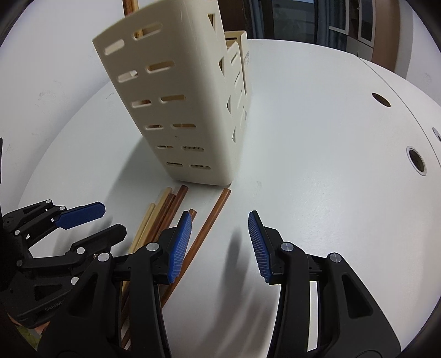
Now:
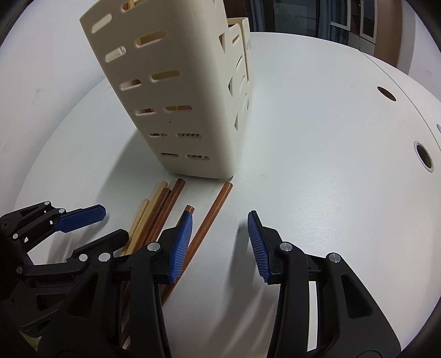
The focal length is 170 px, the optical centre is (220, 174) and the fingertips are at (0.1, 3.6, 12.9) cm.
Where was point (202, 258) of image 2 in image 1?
[201, 260]
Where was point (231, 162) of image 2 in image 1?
[229, 171]
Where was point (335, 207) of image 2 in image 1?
[332, 210]
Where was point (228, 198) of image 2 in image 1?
[227, 203]
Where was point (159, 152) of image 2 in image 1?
[165, 161]
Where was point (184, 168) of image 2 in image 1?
[187, 176]
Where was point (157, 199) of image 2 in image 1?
[163, 203]
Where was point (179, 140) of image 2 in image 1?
[184, 152]
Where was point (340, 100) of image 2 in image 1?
[335, 108]
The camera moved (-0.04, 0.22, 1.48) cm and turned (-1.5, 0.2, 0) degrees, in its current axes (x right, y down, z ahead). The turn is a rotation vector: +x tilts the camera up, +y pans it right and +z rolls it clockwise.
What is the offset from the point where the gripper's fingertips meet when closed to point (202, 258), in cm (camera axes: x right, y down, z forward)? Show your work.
Match in image 1: (201, 260)
Lens distortion: too large to triangulate
Depth ~ 12.3 cm
Right of the camera ~ -1.4 cm
Down from the camera ~ 6.7 cm
From the fingertips = (right, down, depth) - fingertips = (-1.4, 6.7, 12.3) - (0.1, 3.6, 12.9) = (-1.5, 3.1, -0.6) cm
Would closing now pinch that exact spot? no
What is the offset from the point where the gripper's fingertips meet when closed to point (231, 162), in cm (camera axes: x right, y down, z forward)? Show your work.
Match in image 1: (229, 171)
Lens distortion: small
With the camera's turn undone = (229, 171) rotated by (1.5, -0.2, 0) degrees = (228, 167)
Parallax in y = 167 - 162 = 5 px, too small to triangulate
Depth ~ 13.3 cm
Right of the camera = (x - centre x) * depth / focal length = (231 - 220) * 13.3 / 170 = 0.9 cm
Down from the camera = (y - centre y) * depth / focal length = (162 - 174) * 13.3 / 170 = -0.9 cm
From the fingertips = (right, down, depth) - fingertips = (0.9, -0.9, 13.3) - (0.1, 3.6, 12.9) = (0.8, -4.5, 0.4) cm
Would closing now pinch that exact spot? no
